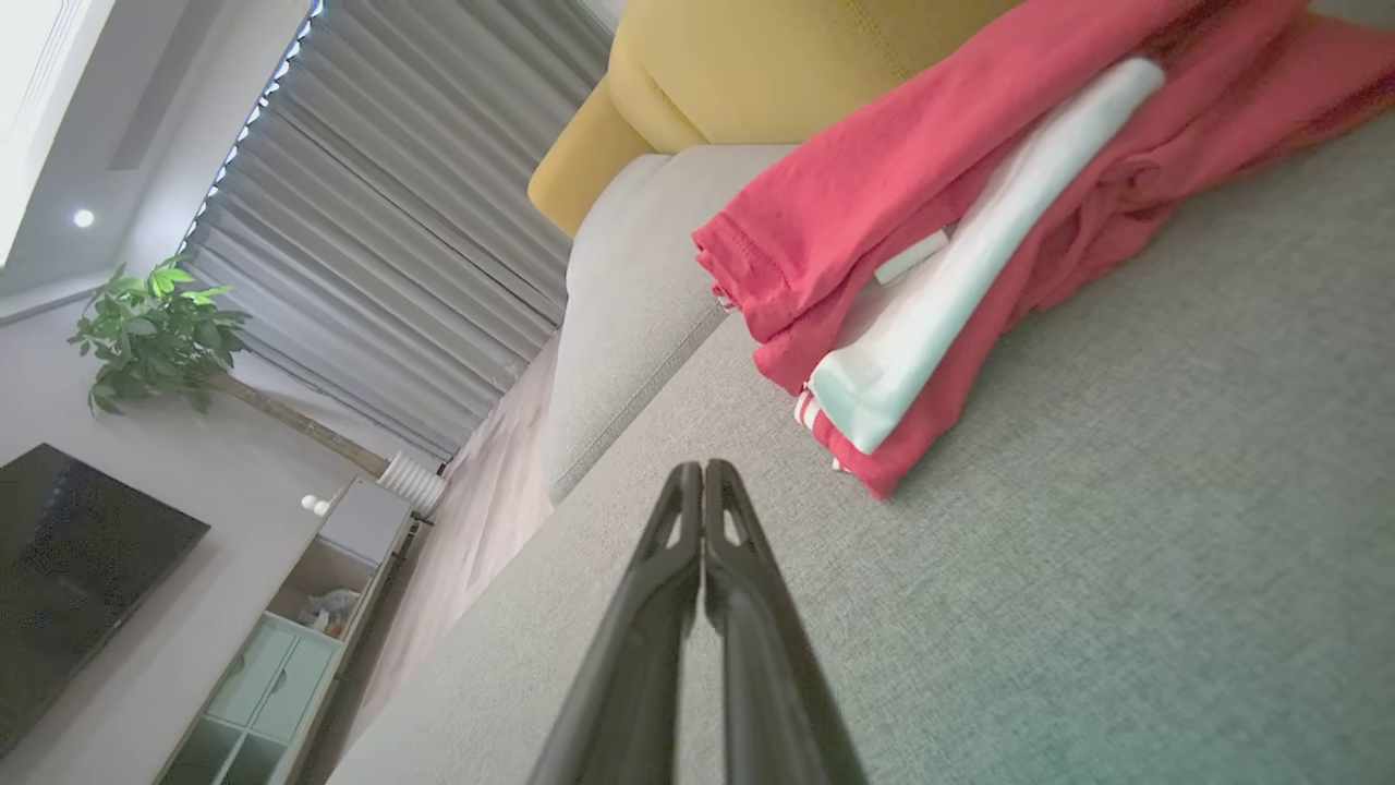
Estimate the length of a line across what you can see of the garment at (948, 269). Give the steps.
Physical size ≈ 12.5 cm
Opposite edges: (831, 420), (1099, 75)
Size in the image = √((1099 − 831)² + (420 − 75)²) = 437 px
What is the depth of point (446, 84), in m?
2.998
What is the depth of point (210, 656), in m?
2.071
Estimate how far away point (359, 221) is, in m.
3.238
